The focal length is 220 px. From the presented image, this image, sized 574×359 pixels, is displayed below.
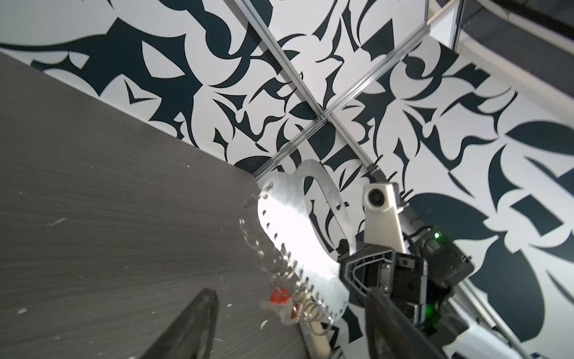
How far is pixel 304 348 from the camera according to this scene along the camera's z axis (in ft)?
2.007

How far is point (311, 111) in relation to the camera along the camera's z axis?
966 mm

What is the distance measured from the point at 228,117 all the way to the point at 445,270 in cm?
72.4

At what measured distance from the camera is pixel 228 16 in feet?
1.849

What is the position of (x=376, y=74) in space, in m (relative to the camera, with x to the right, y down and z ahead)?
(0.381, -0.419, 0.933)

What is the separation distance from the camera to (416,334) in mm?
67

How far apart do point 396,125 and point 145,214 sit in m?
0.866

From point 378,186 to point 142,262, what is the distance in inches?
16.10

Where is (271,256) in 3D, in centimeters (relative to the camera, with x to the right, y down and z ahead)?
(-1.0, 5.1, 15.8)

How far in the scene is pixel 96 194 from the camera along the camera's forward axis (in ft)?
1.306

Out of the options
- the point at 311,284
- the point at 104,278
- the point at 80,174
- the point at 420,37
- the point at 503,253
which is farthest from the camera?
the point at 420,37

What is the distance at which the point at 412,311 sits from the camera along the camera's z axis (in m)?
0.225

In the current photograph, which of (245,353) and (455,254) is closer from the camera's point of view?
(455,254)

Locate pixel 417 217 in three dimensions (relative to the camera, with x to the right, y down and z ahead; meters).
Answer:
(0.431, 0.115, 0.726)

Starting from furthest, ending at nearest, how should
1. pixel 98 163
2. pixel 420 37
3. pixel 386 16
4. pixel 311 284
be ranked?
pixel 420 37, pixel 386 16, pixel 98 163, pixel 311 284

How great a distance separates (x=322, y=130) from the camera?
1.013 metres

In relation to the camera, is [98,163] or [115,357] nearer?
[115,357]

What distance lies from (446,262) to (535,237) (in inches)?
22.46

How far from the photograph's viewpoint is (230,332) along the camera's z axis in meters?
0.455

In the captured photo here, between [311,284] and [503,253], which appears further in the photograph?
[503,253]

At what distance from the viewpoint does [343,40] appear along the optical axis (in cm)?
76.8

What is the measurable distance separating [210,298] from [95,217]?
405 mm

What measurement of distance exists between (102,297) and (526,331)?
93.9 centimetres
